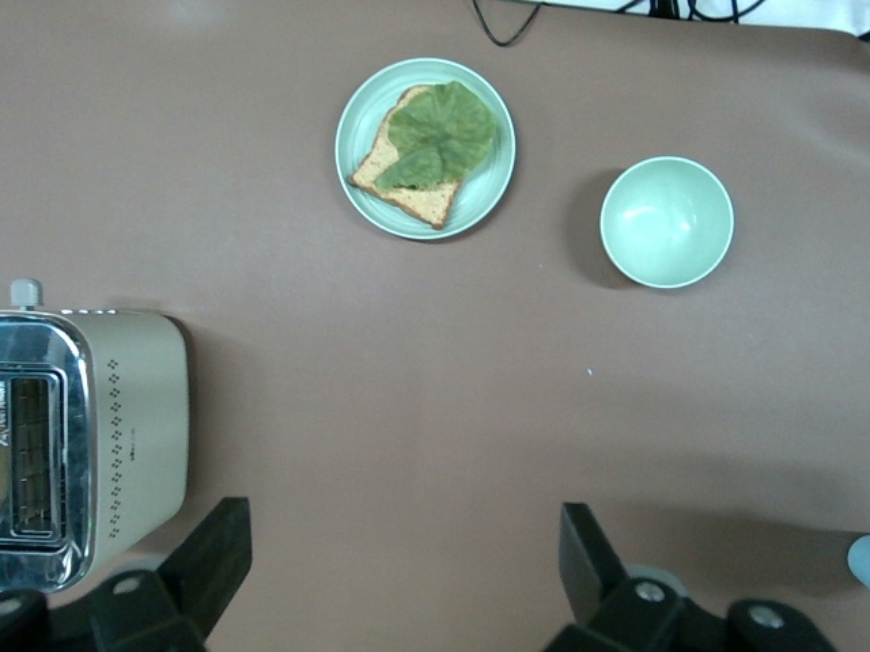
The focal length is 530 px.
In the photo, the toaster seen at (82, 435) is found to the left of the gripper.
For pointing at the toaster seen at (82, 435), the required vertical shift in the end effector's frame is down.
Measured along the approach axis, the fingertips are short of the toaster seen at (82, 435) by 286 millimeters.
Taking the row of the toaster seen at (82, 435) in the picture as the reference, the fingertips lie below it.
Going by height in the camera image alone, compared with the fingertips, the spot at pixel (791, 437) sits higher.
